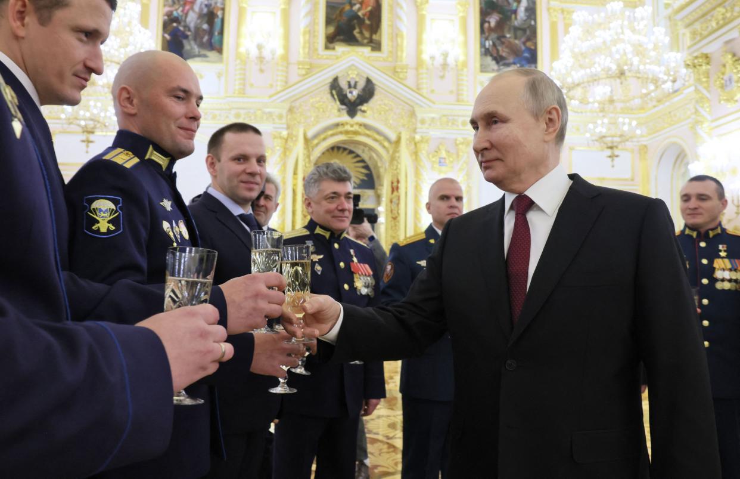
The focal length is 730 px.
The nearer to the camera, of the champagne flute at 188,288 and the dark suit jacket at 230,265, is the champagne flute.
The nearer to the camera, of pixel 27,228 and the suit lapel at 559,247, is pixel 27,228.
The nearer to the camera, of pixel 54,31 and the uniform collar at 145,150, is pixel 54,31.
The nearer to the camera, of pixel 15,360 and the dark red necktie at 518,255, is pixel 15,360.
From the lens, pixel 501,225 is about 157.3 cm away.
